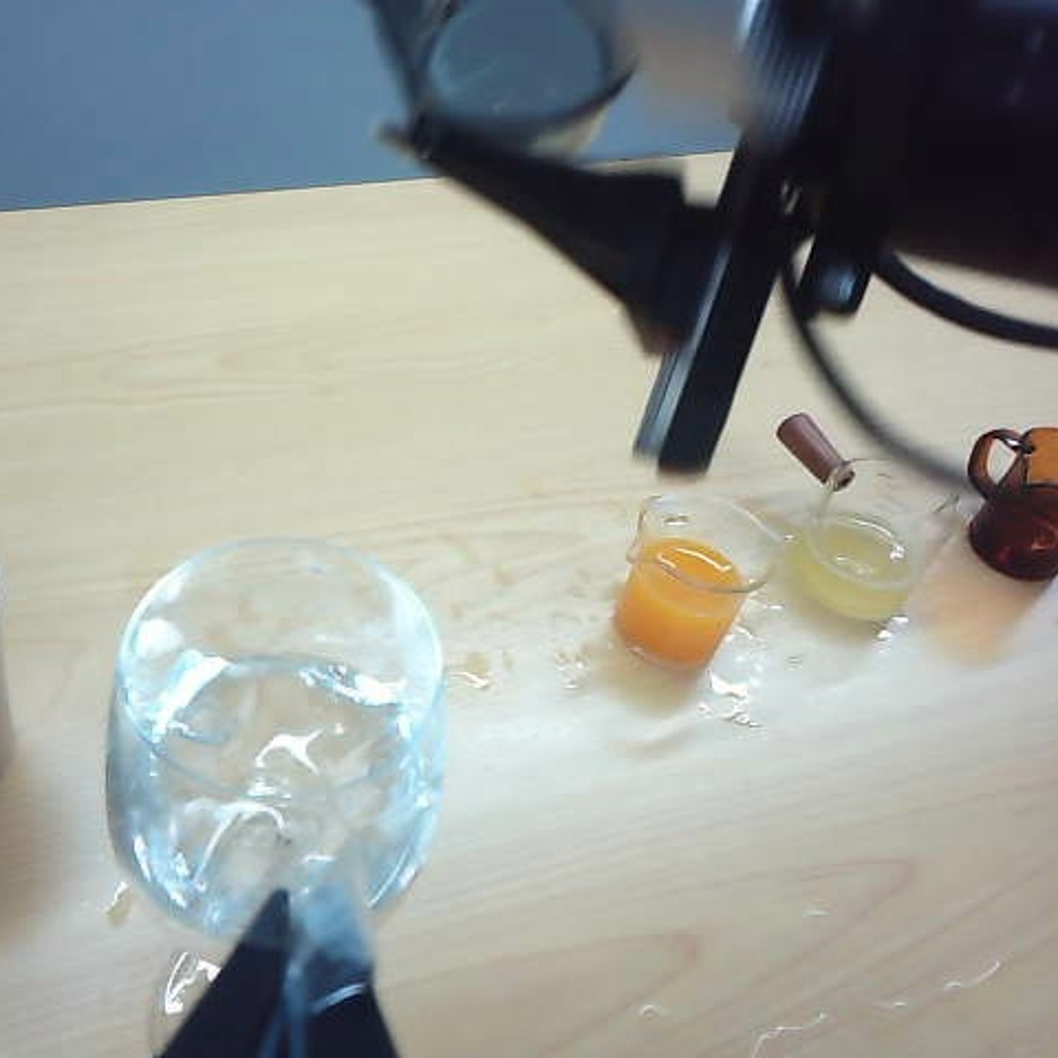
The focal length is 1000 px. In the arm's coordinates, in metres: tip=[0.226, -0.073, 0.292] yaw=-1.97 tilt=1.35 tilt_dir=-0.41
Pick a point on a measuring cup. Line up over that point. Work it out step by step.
Measuring cup: at (525, 54)
Spot straight below the gripper: below the image
Offset right in the image ~ 0.034 m
Offset up in the image ~ 0.192 m
Image right, in the arm's axes = (cos(yaw), sin(yaw)) = (cos(-1.97), sin(-1.97)) = (-0.389, -0.921)
Image up, in the arm's axes = (-sin(yaw), cos(yaw)) = (0.921, -0.389)
Move = offset right * image right + offset up * image up = 0.034 * (-0.389, -0.921) + 0.192 * (0.921, -0.389) = (0.164, -0.106) m
Target = tip + move = (0.226, -0.073) + (0.164, -0.106) = (0.390, -0.179) m
Length of the move = sqrt(0.164**2 + (-0.106)**2) = 0.195 m
Already lined up (within 0.02 m)? 0.195 >= 0.02, so no
